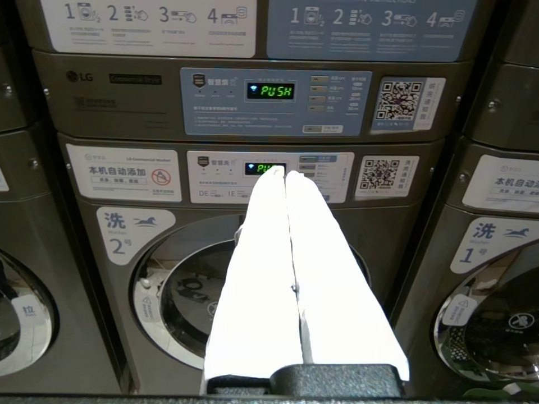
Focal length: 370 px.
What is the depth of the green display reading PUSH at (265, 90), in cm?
56.3
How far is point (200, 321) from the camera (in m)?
0.90
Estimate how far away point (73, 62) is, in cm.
52.7
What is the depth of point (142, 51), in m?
0.52
